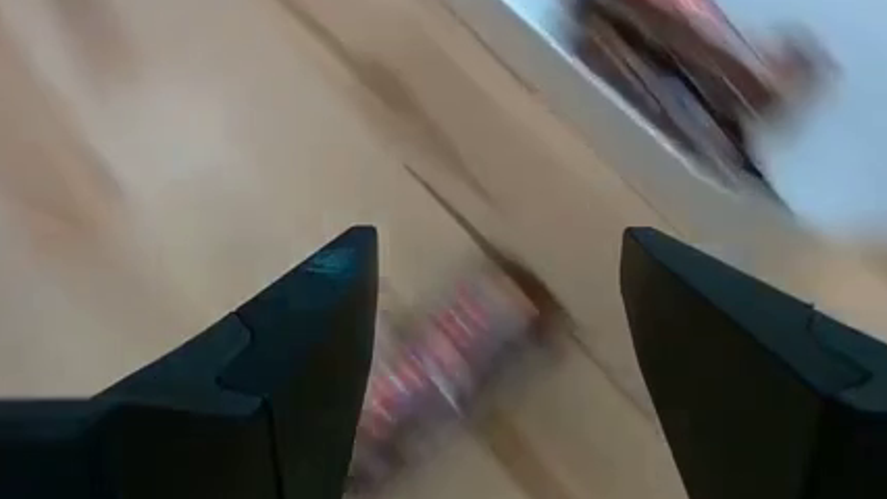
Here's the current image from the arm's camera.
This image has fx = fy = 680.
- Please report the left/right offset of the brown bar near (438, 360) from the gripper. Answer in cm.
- 1.5 cm to the left
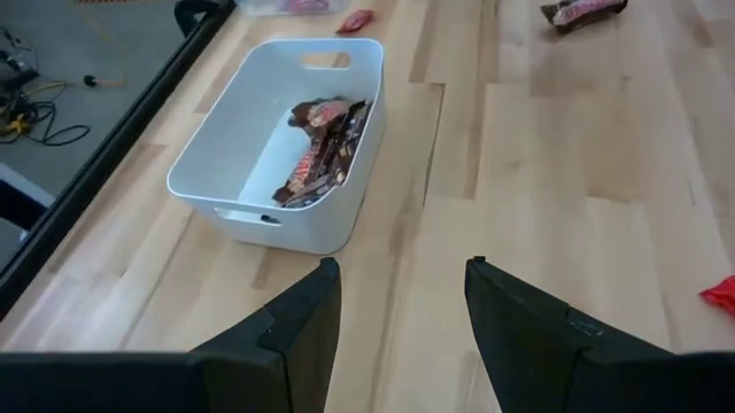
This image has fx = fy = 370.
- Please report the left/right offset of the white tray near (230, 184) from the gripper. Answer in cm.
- 14.5 cm to the left
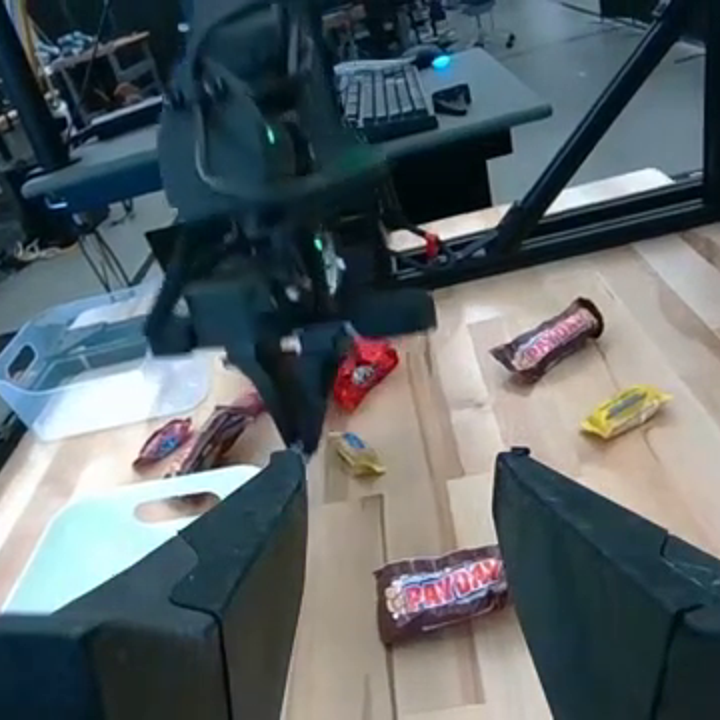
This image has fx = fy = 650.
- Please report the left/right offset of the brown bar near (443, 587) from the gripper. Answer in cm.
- 4.1 cm to the right
